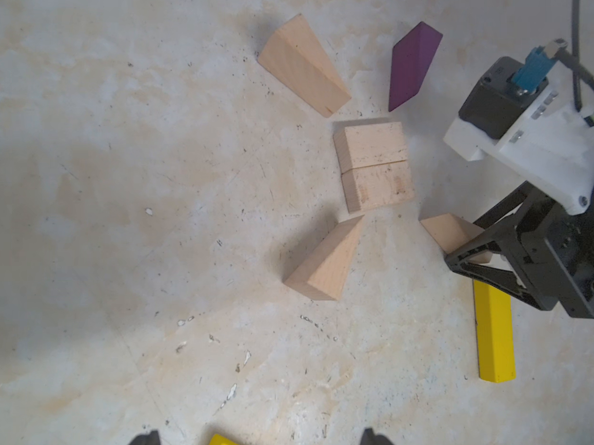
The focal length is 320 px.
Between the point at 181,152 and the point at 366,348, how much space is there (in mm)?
185

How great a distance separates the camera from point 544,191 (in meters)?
0.214

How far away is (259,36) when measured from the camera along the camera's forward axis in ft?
0.768

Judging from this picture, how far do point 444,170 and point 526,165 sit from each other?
0.366ft

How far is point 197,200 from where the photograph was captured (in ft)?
0.627

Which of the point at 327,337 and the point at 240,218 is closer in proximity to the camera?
the point at 240,218

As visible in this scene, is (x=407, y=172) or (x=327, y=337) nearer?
(x=327, y=337)

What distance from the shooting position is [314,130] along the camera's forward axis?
0.248 meters

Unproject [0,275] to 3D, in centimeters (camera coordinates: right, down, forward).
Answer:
(-14.2, 2.3, 13.2)

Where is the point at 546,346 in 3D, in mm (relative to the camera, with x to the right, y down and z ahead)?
(260, 125, 373)

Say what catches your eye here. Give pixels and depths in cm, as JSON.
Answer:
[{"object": "tan wooden wedge", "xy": [325, 261], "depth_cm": 20.3}, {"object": "purple wooden wedge", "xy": [412, 65], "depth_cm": 28.2}]

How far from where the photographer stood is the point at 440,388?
0.279 meters

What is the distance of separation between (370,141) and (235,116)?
10.2 centimetres

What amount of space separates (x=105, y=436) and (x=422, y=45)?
1.083 feet

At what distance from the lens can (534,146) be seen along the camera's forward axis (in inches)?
8.37

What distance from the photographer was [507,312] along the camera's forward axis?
0.315 metres

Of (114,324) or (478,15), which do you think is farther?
(478,15)

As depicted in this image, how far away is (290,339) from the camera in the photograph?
0.691 feet
